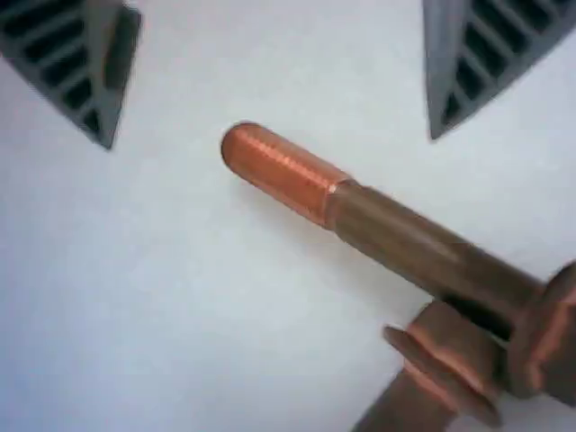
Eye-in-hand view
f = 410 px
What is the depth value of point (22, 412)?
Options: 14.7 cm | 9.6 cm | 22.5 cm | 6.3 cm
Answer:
22.5 cm
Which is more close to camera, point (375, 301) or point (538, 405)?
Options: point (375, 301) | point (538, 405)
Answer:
point (538, 405)
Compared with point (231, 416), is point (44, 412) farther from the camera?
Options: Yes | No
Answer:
Yes
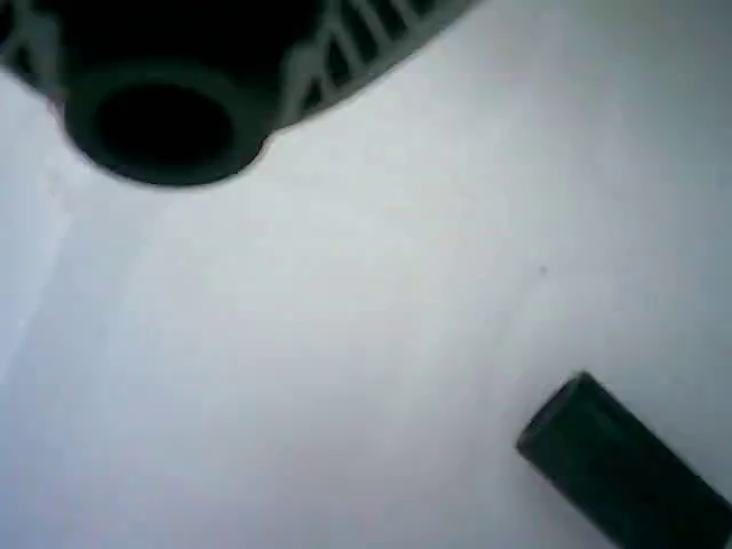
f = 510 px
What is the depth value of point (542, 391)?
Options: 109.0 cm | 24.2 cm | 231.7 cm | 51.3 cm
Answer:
24.2 cm
